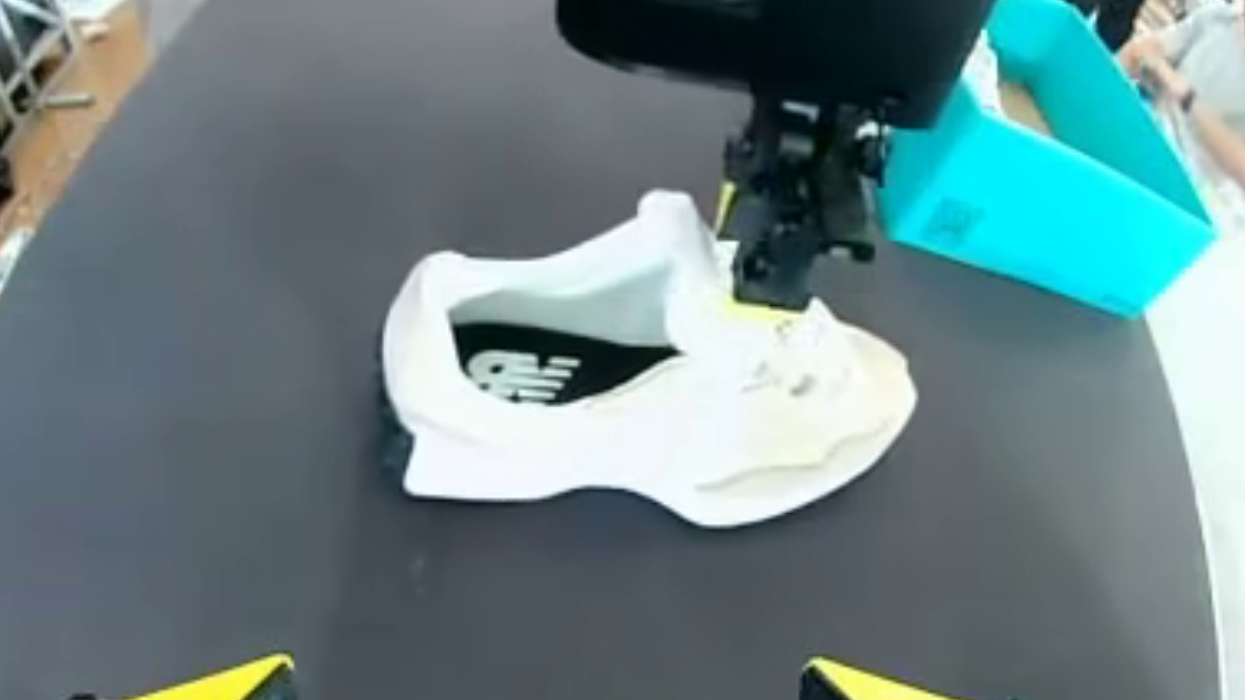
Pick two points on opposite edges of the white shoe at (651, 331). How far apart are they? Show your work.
Actual size ≈ 13.9 cm
Edges: (636, 488), (666, 193)
Apparent size = √((666 − 636)² + (488 − 193)²) = 297 px
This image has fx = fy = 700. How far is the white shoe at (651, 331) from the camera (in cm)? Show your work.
Distance = focal length × actual size ÷ apparent size = 700 × 13.9 ÷ 297 = 32.8 cm
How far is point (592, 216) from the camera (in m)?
0.452
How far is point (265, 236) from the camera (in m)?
0.419
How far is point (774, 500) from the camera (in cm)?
34.5
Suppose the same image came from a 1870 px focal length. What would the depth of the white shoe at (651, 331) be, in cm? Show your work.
Distance = focal length × actual size ÷ apparent size = 1870 × 13.9 ÷ 297 = 87.5 cm
